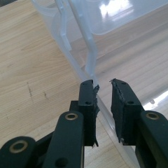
### what is distance of the point at 122,76 to the camera
230 mm

### What's the z-distance of the point at 29,16 from the camera?
345 mm

### Is the point at 35,100 nearer the camera than the point at 13,156 is? Answer yes or no.
no

### Could you work out the distance between the point at 29,16 and the point at 35,100?
217 mm

### Tell me the distance from the camera to the point at 157,31.
266 mm

### the depth at the point at 151,34?
265 mm

